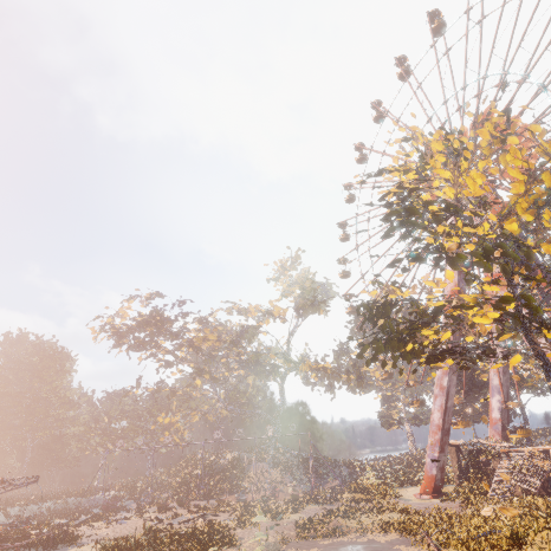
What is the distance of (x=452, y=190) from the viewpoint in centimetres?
1260

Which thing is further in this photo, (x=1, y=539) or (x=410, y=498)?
(x=410, y=498)

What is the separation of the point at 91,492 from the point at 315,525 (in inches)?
1599

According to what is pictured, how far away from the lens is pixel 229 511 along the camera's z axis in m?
31.5

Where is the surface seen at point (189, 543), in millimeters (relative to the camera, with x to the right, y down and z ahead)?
(-4717, 15096, 20344)

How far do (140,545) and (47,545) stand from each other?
6.31 meters

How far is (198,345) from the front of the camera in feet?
167

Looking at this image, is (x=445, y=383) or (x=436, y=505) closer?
(x=436, y=505)

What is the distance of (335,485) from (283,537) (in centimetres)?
2495

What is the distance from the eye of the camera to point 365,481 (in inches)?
1314

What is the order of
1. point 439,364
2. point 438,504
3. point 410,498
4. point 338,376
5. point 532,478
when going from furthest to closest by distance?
point 338,376, point 410,498, point 438,504, point 532,478, point 439,364

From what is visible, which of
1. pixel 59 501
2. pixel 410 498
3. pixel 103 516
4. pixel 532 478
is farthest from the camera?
pixel 59 501

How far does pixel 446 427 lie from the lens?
95.0 ft

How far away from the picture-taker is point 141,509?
3843cm

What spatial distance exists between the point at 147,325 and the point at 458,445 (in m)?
36.3

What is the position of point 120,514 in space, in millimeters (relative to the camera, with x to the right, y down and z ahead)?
(-14989, 23581, 36246)

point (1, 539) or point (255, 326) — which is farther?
point (255, 326)

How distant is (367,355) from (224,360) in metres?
26.4

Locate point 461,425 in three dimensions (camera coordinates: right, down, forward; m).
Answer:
(16.52, 13.35, 31.13)

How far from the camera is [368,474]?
29.8m

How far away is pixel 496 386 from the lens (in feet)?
106

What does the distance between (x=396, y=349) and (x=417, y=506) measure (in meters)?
16.9

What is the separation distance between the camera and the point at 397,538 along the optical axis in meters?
18.9
